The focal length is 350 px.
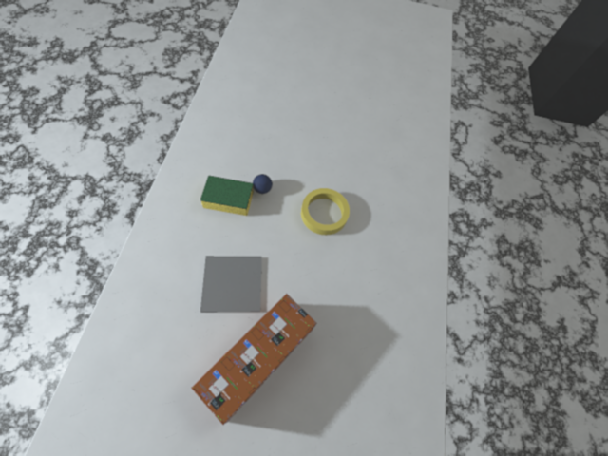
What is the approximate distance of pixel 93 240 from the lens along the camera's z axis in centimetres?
164.2

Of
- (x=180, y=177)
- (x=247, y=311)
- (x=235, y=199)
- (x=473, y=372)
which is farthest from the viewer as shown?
(x=473, y=372)

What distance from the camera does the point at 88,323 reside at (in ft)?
2.05

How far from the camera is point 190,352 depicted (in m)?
0.62

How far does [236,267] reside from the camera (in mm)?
688

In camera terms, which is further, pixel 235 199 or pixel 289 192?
pixel 289 192

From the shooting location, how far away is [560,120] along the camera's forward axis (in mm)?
2274

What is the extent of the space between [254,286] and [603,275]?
2.01 meters

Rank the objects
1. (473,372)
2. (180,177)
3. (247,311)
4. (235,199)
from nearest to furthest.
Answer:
(247,311) < (235,199) < (180,177) < (473,372)

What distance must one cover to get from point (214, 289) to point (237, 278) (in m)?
0.05

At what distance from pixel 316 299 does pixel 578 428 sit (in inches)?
61.38

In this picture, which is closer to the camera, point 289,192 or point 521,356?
point 289,192

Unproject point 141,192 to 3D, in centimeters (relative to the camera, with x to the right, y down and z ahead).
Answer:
(-81.7, -17.9, 177.4)

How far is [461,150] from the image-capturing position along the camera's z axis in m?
2.10

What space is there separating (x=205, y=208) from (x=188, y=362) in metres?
0.30

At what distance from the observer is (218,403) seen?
0.53m

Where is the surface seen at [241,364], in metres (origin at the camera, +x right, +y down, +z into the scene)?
(-0.097, 0.212, 0.551)

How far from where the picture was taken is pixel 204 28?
2345 mm

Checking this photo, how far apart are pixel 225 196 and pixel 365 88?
49.8 cm

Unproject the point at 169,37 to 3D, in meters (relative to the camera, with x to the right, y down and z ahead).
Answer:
(-0.864, -1.224, 2.274)

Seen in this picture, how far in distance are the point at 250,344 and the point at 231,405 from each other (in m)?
0.09

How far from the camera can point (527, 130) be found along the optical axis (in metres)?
2.22

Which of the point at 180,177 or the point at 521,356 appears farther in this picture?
the point at 521,356
